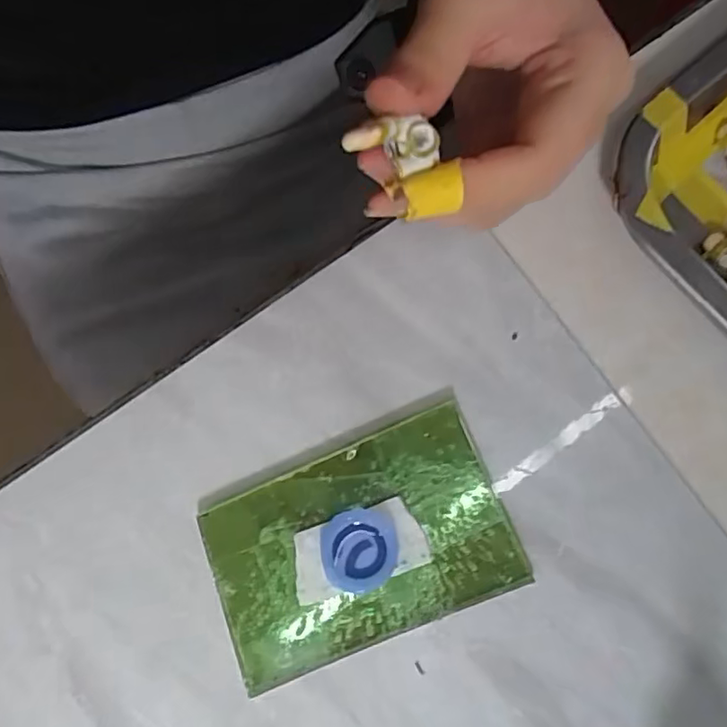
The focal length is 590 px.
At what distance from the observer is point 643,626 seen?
0.21 meters

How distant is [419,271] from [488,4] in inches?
3.58

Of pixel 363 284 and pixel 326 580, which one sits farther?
pixel 363 284

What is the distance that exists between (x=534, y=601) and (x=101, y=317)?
0.29 metres

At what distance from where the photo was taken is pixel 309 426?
0.22 metres

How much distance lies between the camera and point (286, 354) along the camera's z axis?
22.4 cm

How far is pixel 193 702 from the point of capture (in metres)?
0.20

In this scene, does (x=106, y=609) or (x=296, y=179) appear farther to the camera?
(x=296, y=179)

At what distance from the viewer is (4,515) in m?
0.21

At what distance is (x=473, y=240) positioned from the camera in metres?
0.23

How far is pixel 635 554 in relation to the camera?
0.694 feet

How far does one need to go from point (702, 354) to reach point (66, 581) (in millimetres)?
244

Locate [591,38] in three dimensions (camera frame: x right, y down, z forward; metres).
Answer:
(0.064, -0.092, 0.167)

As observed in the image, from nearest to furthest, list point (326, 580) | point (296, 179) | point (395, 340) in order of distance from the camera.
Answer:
point (326, 580) < point (395, 340) < point (296, 179)

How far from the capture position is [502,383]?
225mm

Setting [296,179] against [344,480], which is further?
[296,179]

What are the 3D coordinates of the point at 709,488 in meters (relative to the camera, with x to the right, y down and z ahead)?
(0.127, 0.046, 0.217)

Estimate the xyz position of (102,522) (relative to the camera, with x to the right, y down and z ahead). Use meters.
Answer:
(-0.095, 0.058, 0.215)

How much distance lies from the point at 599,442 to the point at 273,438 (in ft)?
0.40

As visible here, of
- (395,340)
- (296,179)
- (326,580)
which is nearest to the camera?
(326,580)

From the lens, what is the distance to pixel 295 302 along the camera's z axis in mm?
228

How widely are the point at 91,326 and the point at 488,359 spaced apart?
10.53 inches

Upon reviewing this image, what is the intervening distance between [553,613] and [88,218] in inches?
13.48
